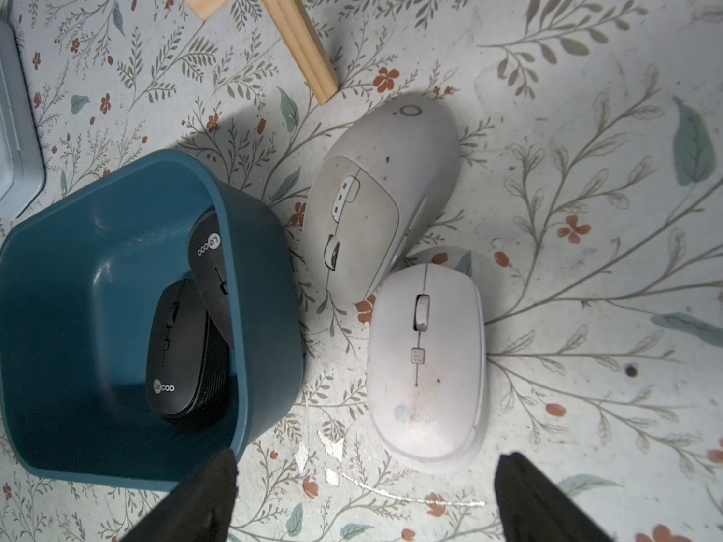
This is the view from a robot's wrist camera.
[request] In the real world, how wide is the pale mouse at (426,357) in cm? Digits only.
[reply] 5.6
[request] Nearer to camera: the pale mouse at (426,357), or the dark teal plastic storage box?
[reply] pale mouse
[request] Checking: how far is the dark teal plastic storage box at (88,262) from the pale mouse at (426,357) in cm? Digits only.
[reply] 29.8
